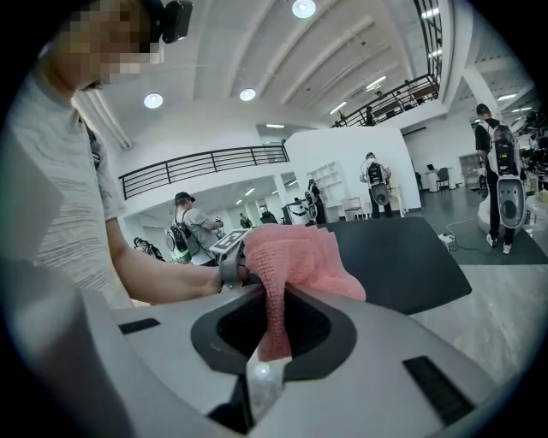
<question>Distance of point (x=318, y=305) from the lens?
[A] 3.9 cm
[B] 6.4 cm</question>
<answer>B</answer>
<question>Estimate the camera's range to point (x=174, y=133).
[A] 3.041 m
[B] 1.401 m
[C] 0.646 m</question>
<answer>A</answer>
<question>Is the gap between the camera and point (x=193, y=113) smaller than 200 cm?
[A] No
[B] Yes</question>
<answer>A</answer>
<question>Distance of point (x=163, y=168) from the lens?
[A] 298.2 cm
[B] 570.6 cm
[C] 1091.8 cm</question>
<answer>A</answer>
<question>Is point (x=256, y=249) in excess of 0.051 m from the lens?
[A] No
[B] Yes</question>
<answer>B</answer>
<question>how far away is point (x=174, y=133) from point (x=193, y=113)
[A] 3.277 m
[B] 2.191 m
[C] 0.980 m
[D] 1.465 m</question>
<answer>C</answer>
